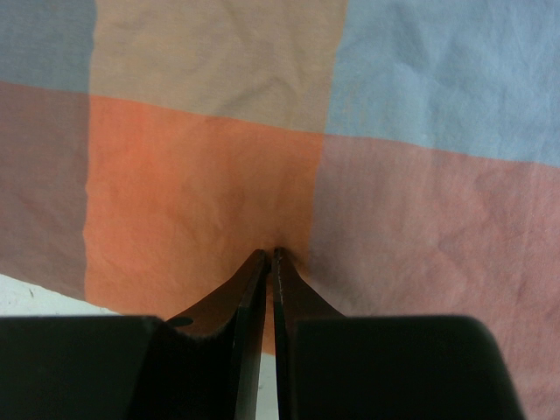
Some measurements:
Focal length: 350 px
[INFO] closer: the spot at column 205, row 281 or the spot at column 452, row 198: The spot at column 452, row 198
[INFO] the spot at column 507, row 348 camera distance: 10.6 centimetres
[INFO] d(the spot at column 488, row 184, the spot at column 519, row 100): 2.6 centimetres
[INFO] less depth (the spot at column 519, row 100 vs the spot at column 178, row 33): The spot at column 519, row 100
